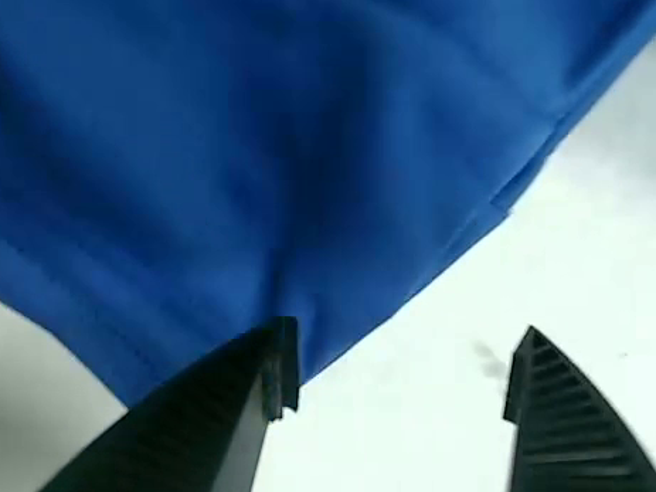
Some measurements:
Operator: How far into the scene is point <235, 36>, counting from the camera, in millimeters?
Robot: Approximately 141mm
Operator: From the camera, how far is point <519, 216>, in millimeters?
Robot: Approximately 155mm
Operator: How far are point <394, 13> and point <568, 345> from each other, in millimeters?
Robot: Approximately 95mm
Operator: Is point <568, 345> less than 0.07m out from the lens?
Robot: Nope
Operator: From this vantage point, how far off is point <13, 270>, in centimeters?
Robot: Approximately 16cm
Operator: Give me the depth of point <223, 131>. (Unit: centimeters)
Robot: Approximately 15cm
